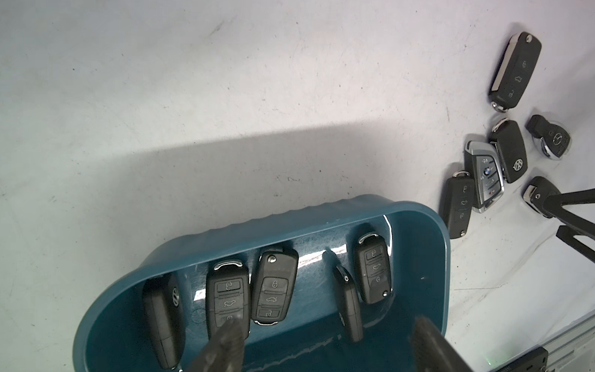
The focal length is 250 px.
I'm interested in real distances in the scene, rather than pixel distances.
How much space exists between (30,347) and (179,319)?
0.332 feet

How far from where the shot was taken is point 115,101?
0.170 meters

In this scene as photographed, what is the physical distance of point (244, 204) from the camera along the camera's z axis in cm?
20.7

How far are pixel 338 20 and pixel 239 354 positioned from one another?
8.05 inches

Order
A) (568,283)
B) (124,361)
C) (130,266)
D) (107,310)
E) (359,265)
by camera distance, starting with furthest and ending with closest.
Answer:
(568,283), (359,265), (130,266), (124,361), (107,310)

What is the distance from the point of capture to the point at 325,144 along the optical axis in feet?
0.688

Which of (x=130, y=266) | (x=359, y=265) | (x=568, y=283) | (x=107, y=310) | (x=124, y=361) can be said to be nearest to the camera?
(x=107, y=310)

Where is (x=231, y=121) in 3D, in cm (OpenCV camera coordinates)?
(-4.6, -4.4, 18.9)

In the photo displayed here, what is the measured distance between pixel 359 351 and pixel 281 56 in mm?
252

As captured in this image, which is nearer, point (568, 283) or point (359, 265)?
point (359, 265)

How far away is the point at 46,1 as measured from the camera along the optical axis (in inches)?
5.95

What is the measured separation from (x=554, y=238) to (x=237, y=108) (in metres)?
0.456

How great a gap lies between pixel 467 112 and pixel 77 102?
312 millimetres

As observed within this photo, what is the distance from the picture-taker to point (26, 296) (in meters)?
0.187

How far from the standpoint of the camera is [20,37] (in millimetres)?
153

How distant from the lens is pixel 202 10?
168 millimetres

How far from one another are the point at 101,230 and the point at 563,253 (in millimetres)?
566

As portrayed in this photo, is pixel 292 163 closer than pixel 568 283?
Yes

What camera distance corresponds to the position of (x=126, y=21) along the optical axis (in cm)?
16.1

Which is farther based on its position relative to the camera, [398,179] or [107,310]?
[398,179]

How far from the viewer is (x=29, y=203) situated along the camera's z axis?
0.174 meters

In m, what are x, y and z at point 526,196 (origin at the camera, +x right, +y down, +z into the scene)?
(0.279, 0.012, 0.282)

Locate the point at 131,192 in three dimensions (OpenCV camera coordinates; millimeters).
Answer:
(-113, 5, 185)
